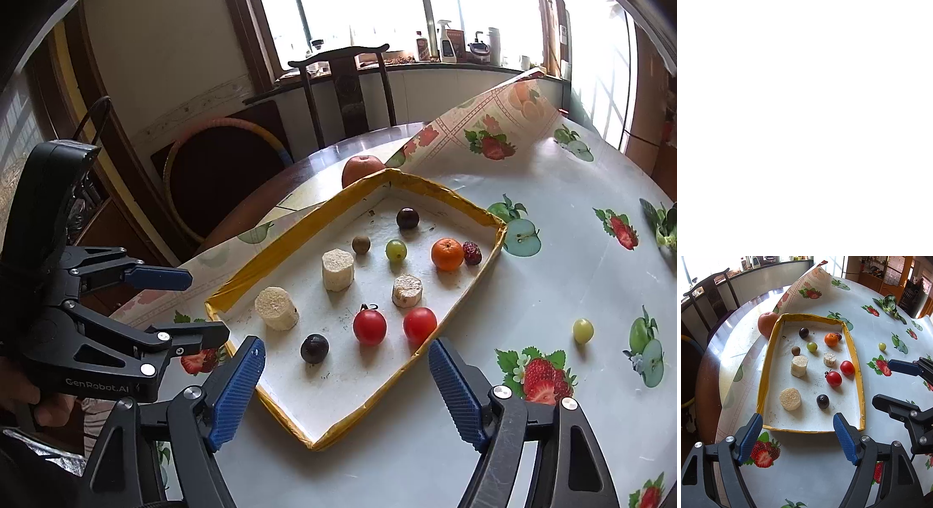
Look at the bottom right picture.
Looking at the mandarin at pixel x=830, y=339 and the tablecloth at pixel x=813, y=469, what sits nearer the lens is the tablecloth.
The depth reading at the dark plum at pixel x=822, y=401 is 214 mm.
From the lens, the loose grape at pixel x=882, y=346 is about 308 mm away.
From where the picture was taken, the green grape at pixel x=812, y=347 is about 278 mm away.
